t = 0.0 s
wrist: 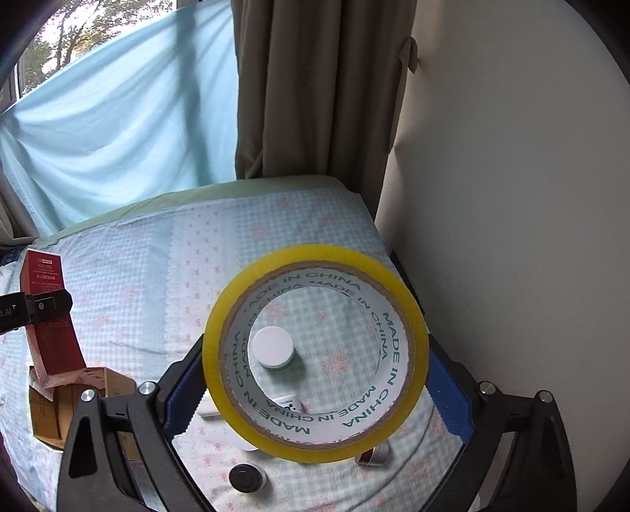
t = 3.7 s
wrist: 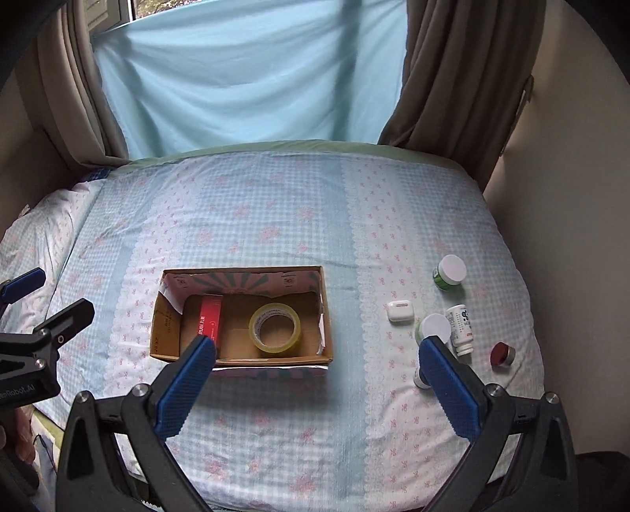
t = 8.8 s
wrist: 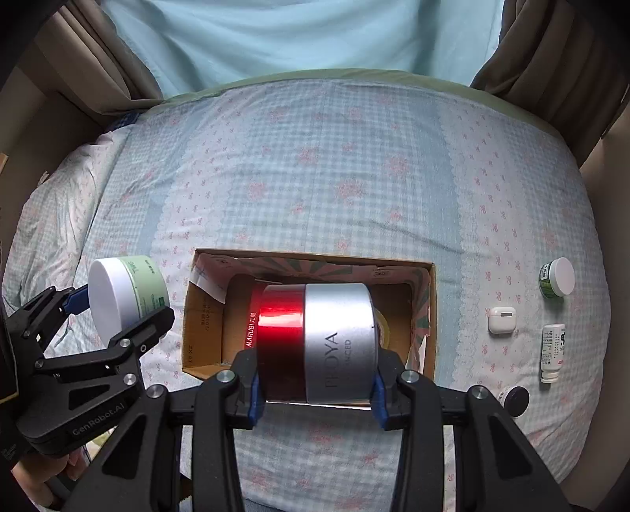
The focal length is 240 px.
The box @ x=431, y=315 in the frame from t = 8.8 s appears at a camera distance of 10 inches.
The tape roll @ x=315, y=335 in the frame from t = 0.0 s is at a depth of 17 inches.
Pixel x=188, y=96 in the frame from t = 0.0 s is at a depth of 23 inches.
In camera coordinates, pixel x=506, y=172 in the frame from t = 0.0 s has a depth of 13 inches.
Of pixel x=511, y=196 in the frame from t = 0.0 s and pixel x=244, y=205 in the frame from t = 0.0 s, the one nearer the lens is pixel x=511, y=196 in the frame from t = 0.0 s.
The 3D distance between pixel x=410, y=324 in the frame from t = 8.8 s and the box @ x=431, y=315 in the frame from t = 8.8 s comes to 3 inches.
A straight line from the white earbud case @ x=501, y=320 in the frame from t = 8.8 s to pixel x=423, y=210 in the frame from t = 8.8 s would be 9 inches long.
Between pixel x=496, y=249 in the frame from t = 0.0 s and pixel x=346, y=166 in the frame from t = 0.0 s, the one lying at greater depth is pixel x=346, y=166 in the frame from t = 0.0 s.
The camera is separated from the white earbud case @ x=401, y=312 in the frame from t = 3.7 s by 18 inches.
